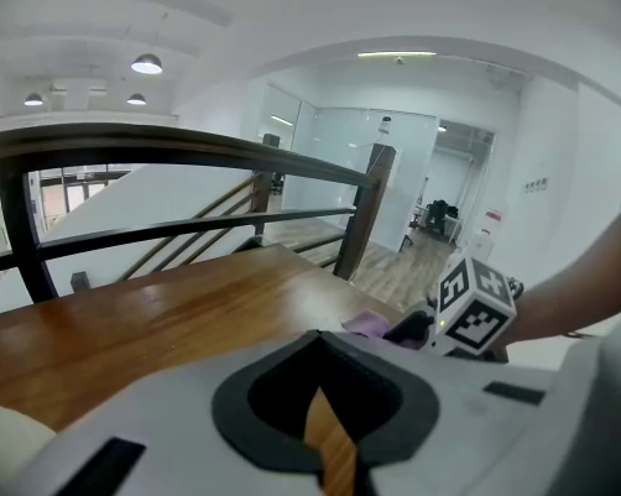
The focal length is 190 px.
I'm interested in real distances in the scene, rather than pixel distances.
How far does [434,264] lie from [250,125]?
12.790ft

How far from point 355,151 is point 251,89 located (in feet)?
6.78

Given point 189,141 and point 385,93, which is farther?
point 385,93

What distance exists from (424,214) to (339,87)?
3863mm

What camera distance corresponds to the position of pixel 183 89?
3182 millimetres

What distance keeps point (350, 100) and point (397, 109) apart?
0.93 m

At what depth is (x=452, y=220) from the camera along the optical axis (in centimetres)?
432.3

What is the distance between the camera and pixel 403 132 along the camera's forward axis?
2537 millimetres

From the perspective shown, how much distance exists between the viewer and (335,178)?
0.86m

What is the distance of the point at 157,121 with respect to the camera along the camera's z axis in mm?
3297

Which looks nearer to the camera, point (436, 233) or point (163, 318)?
point (163, 318)

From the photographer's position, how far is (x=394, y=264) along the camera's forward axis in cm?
255.4

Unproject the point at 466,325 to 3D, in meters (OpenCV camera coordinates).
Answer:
(0.156, 0.080, 0.147)

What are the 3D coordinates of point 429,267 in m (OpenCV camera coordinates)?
(1.923, 0.332, 2.708)

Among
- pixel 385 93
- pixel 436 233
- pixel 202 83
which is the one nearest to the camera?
pixel 385 93

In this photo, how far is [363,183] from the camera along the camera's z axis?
1107mm

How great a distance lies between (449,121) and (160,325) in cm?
359.6

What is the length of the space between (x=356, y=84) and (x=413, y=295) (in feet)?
11.88

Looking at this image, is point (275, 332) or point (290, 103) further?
point (290, 103)

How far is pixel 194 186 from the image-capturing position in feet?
5.49

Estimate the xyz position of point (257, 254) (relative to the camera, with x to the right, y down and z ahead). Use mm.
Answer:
(-145, 18, 505)

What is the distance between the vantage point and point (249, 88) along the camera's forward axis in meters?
2.27

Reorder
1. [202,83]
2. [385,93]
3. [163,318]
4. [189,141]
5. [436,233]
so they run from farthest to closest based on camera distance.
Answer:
[436,233] > [202,83] > [385,93] > [189,141] > [163,318]
